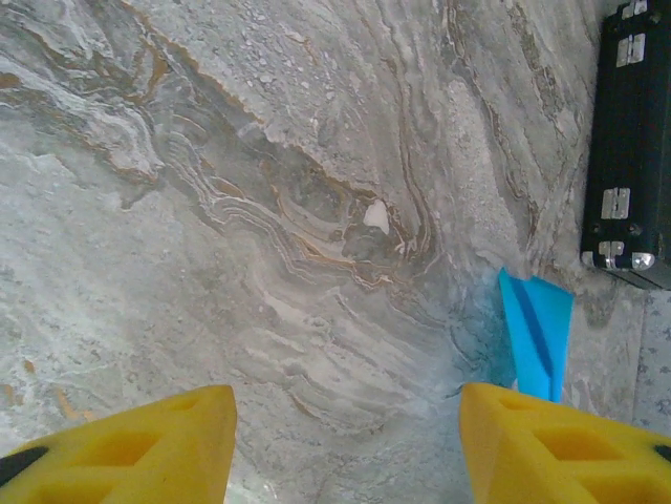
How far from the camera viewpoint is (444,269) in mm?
285

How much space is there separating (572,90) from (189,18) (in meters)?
0.399

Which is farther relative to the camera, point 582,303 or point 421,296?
point 582,303

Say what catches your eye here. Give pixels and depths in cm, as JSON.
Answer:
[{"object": "blue paper", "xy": [535, 331], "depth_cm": 31.5}]

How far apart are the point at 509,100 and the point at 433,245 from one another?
154mm

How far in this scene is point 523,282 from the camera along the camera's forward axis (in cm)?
33.3

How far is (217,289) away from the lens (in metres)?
0.179

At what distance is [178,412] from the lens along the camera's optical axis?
77 millimetres

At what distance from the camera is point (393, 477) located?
0.847ft

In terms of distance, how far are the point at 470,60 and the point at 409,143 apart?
9.8 centimetres

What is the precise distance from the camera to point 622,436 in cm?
6.6

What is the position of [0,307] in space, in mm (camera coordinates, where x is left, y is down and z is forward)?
(110, 18, 132)

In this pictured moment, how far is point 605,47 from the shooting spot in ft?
1.497

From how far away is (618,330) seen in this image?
54.0cm

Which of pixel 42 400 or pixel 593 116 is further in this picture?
pixel 593 116

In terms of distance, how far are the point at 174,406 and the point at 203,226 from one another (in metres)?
0.107

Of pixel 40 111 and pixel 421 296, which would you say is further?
pixel 421 296

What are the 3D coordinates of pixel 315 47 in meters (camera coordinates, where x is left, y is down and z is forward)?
(0.013, -0.105, 0.209)
